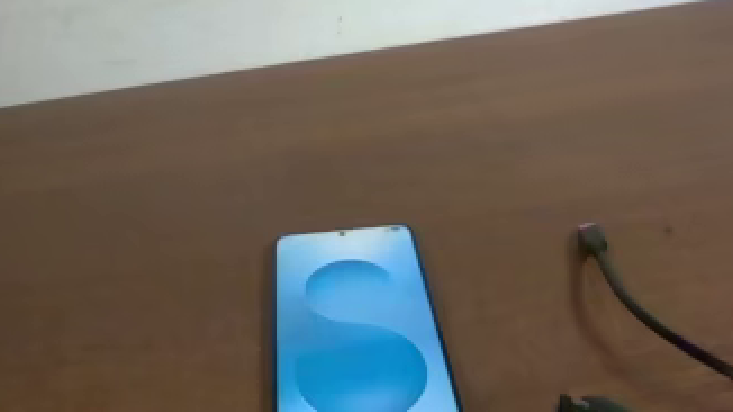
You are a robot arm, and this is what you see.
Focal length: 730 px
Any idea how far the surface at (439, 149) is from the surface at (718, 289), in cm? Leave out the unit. 17.7
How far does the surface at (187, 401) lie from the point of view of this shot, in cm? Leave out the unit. 31.5
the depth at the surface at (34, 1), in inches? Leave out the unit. 20.9
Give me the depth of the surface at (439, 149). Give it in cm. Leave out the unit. 48.6
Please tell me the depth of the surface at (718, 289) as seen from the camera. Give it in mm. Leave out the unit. 373
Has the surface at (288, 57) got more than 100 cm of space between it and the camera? no
